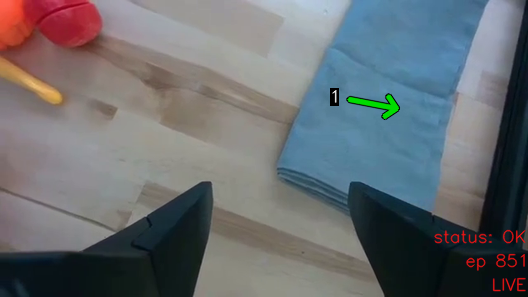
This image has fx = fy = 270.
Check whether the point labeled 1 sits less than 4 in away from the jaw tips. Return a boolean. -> false
